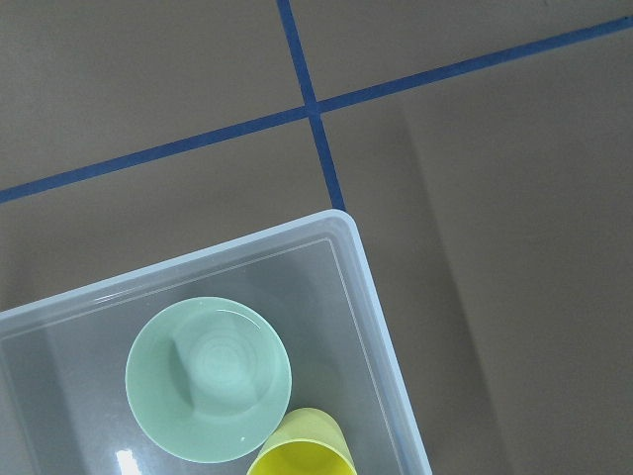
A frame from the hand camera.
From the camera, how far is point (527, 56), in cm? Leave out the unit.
37.0

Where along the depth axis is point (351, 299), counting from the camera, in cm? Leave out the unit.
37.4

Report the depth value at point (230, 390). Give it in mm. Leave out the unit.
374

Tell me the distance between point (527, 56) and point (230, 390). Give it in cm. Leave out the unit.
36.1

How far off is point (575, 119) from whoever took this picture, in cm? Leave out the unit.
37.0

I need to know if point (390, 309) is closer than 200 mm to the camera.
no

